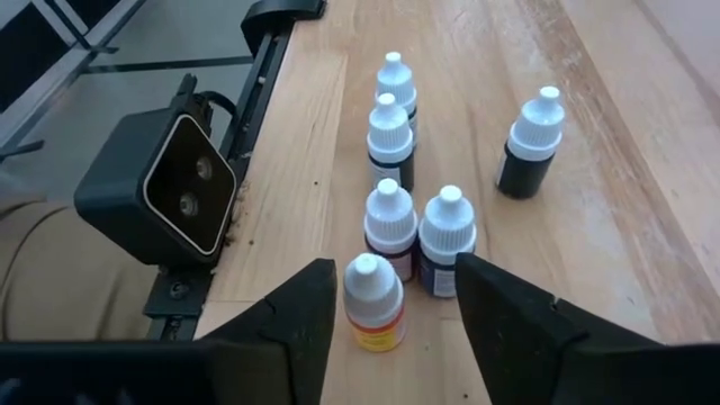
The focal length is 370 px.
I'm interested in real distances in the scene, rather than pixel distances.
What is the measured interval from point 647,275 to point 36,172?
2.05 m

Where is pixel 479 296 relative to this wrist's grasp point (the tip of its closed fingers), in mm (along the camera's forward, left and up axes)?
(-20, -18, -4)

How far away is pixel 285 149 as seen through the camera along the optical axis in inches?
7.49

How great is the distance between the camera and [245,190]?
0.577ft

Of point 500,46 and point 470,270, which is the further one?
point 500,46

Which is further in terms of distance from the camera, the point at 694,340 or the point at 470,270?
the point at 694,340

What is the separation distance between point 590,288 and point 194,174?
0.493ft

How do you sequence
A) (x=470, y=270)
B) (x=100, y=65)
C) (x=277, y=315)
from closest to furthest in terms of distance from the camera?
(x=277, y=315), (x=470, y=270), (x=100, y=65)

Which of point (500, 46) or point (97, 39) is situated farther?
point (97, 39)

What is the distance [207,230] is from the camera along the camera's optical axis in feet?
0.47

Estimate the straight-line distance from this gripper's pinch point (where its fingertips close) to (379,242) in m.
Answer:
0.01

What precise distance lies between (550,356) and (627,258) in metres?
0.10

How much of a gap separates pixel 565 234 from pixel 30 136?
2.27 meters

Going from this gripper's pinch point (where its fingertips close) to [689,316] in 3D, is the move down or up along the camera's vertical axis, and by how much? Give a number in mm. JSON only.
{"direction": "down", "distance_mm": 18}

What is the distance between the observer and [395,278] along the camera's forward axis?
10.0 cm

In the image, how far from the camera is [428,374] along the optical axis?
11.9 cm

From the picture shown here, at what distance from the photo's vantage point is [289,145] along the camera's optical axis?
19.2 cm

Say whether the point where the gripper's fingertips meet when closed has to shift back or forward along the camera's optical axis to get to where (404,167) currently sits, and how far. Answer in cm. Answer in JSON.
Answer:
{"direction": "forward", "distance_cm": 3.9}

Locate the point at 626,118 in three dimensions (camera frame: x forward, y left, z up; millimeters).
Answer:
(175, -127, 42)

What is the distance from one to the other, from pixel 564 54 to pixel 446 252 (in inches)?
6.67

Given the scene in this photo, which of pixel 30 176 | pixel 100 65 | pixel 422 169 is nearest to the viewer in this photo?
pixel 422 169

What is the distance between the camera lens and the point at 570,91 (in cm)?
19.1

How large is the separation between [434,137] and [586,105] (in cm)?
7.9

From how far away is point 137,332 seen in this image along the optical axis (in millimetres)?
428

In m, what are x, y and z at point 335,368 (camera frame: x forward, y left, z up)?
(0.124, 0.009, -0.055)

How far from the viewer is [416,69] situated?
0.22 meters

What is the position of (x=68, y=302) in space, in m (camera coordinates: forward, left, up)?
(0.416, 0.337, -0.111)
